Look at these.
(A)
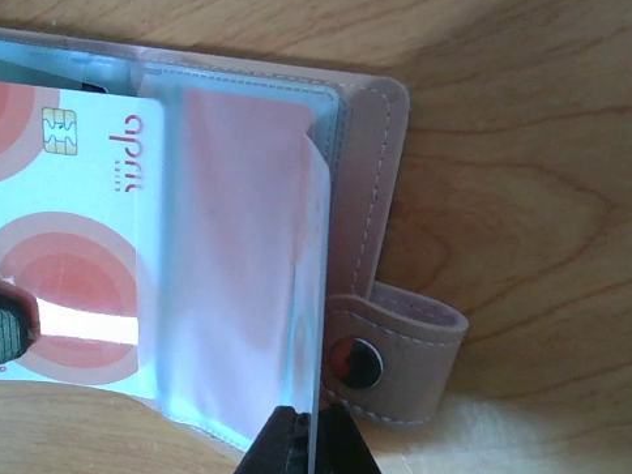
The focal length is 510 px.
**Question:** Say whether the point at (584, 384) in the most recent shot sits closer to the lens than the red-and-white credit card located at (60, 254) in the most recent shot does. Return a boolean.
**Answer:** true

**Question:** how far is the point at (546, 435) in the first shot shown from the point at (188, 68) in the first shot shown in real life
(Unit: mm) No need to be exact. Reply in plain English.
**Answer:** Between the point at (188, 68) in the first shot shown and the point at (546, 435) in the first shot shown, the distance is 112 mm.

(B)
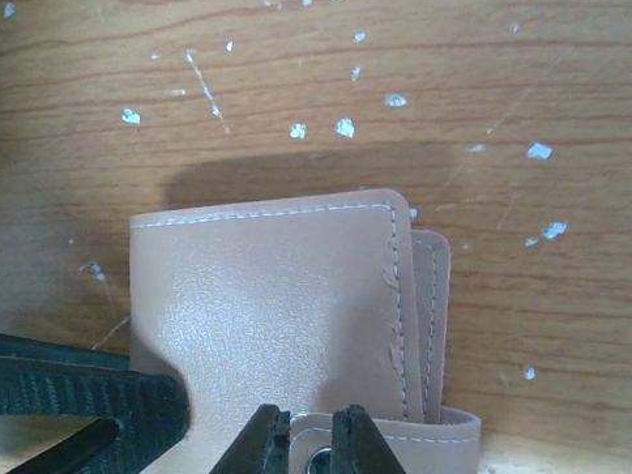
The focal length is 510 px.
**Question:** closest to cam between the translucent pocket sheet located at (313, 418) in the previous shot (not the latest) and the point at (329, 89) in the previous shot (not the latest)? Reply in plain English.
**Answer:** Of the translucent pocket sheet located at (313, 418) in the previous shot (not the latest) and the point at (329, 89) in the previous shot (not the latest), the camera is closer to the translucent pocket sheet located at (313, 418) in the previous shot (not the latest).

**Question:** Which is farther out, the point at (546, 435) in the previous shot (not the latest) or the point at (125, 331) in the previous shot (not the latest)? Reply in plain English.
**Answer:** Comparing the point at (546, 435) in the previous shot (not the latest) with the point at (125, 331) in the previous shot (not the latest), the object at greater depth is the point at (125, 331) in the previous shot (not the latest).

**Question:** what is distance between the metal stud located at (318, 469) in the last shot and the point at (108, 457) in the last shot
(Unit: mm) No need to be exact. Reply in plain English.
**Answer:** As the crow flies, the metal stud located at (318, 469) in the last shot to the point at (108, 457) in the last shot is 48 mm.

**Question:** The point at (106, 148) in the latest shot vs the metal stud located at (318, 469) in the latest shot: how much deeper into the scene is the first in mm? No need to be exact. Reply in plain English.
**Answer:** Measured from the camera, the point at (106, 148) in the latest shot sits behind the metal stud located at (318, 469) in the latest shot by 48 mm.

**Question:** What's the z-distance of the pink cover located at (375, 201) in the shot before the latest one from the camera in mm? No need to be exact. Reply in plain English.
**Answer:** Relative to the camera, the pink cover located at (375, 201) in the shot before the latest one sits at a depth of 107 mm.

